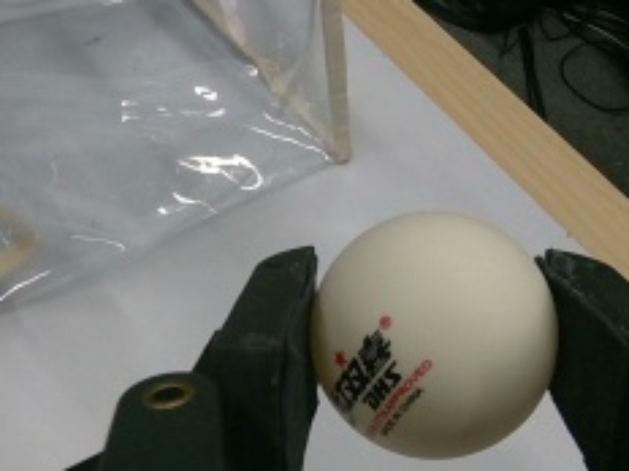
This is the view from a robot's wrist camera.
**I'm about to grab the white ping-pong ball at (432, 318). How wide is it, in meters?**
0.035m.

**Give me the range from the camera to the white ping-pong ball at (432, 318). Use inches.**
3.0in.

